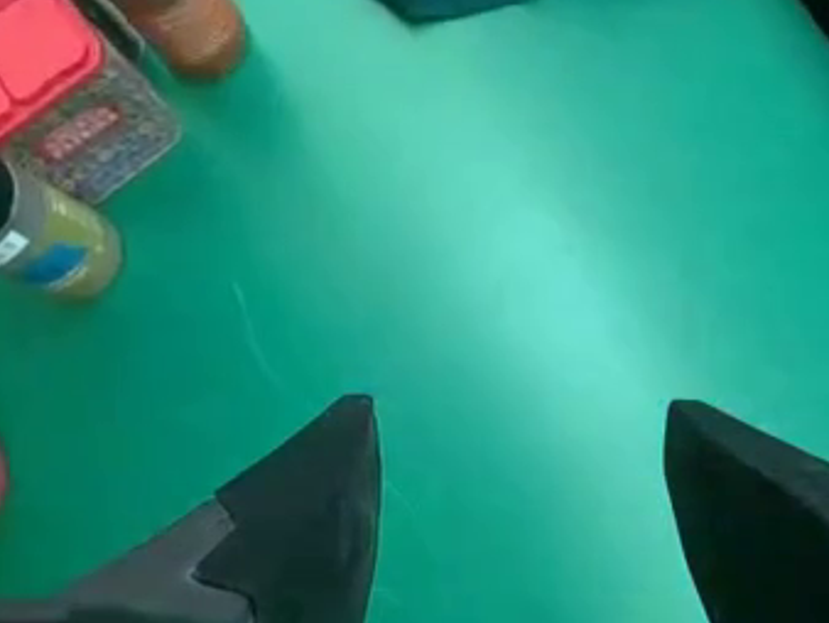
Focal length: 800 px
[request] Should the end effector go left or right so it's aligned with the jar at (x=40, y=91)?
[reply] left
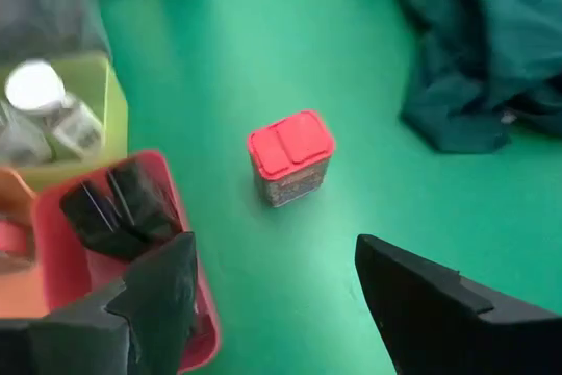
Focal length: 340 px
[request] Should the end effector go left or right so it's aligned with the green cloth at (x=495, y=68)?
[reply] right
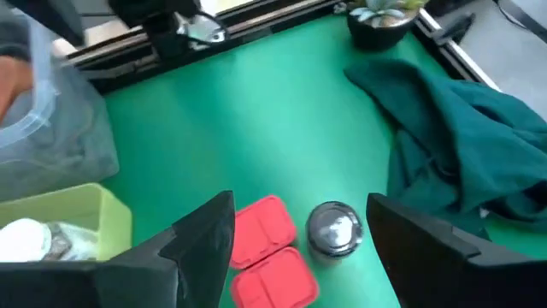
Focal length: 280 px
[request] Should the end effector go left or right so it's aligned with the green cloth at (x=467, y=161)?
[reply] right
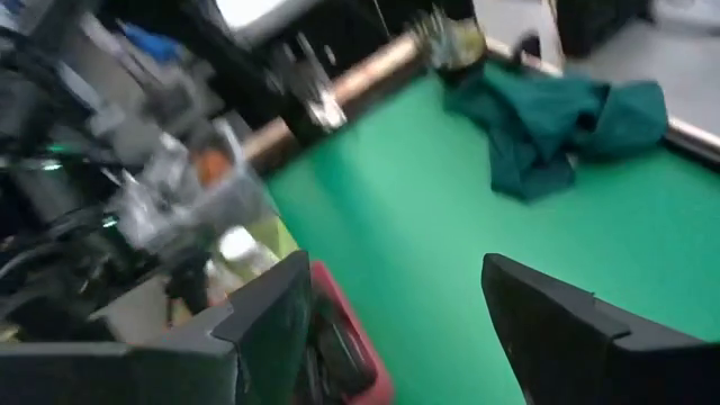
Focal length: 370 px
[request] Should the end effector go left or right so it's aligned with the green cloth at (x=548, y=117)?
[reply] right
